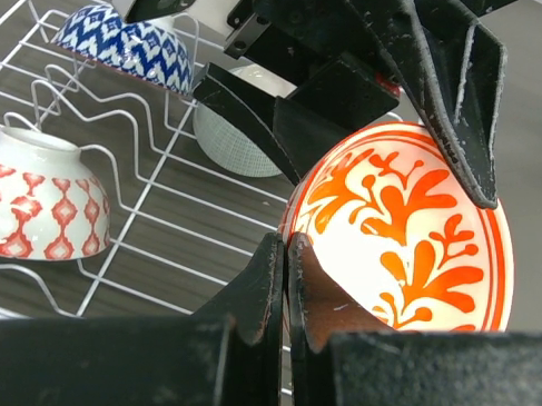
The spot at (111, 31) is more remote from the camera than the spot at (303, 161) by 9.2 cm.
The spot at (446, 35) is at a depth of 17.7 cm.
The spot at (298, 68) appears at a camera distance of 22.9 cm.
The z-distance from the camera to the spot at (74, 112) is 39.9 cm.
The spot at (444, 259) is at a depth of 19.8 cm.
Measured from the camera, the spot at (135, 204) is 36.7 cm away.
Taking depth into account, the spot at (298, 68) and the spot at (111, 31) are 16.5 cm apart.
